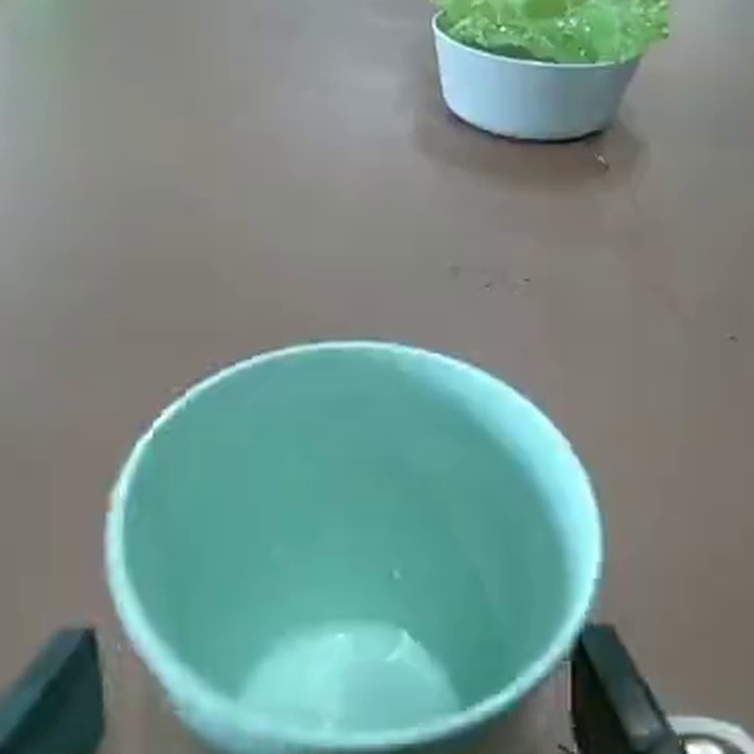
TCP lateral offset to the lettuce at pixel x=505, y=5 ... Right 75 mm
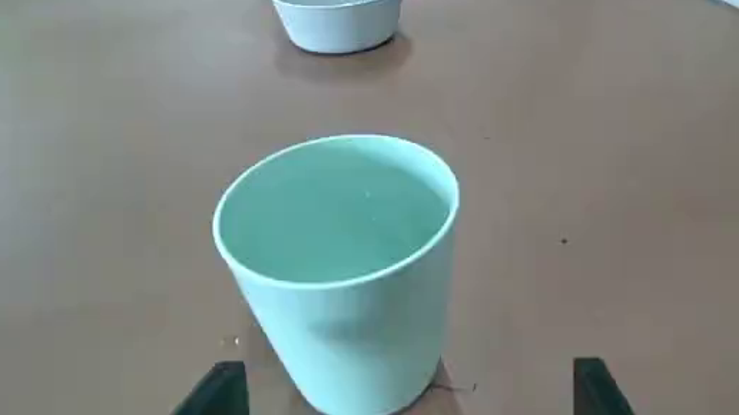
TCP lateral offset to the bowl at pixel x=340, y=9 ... Left 76 mm
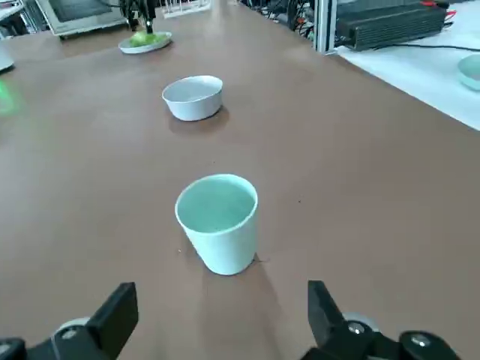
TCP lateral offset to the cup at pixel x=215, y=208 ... Left 19 mm
